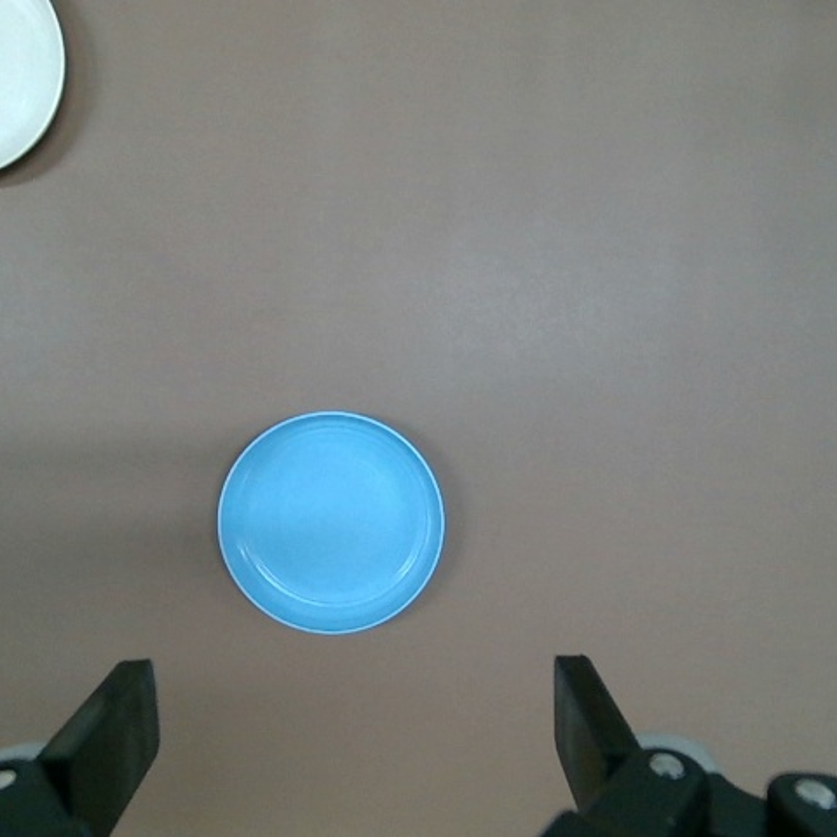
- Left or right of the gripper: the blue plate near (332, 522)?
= left
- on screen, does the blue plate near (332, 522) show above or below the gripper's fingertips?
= above
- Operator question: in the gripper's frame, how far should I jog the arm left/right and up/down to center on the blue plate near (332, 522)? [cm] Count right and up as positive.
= (-4.7, -8.2)
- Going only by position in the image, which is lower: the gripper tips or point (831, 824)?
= point (831, 824)
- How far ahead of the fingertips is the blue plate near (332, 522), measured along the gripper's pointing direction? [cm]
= 43.7
